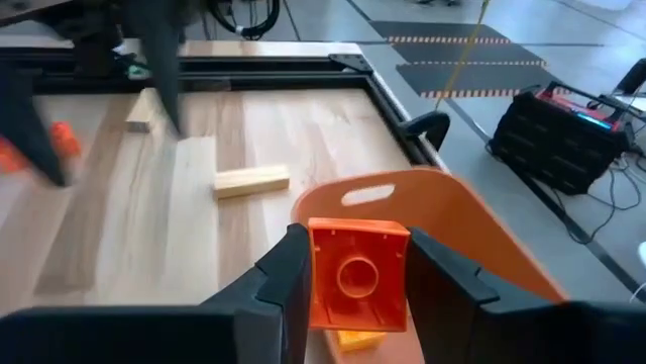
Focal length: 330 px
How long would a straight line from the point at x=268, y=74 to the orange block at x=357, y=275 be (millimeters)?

448 millimeters

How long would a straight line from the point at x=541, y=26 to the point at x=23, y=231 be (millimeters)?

4805 millimeters

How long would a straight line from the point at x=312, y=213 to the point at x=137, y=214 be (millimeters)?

173 millimeters

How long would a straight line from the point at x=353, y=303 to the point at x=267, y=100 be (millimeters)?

409 millimeters

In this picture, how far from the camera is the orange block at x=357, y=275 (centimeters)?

9.9 centimeters

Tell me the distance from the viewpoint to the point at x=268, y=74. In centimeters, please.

49.1 centimeters

